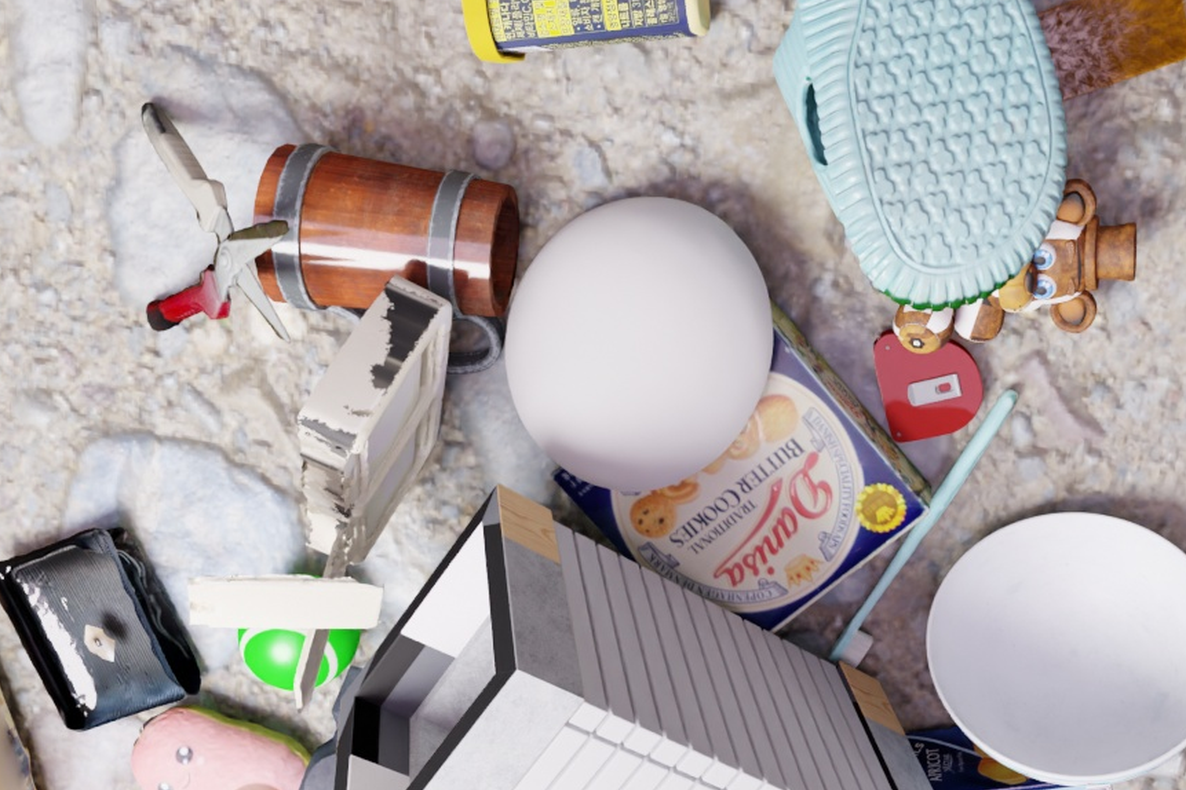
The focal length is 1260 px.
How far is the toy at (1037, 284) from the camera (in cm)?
60.8
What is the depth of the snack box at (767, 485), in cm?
66.6
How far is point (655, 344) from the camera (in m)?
0.60
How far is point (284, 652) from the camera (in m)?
0.67
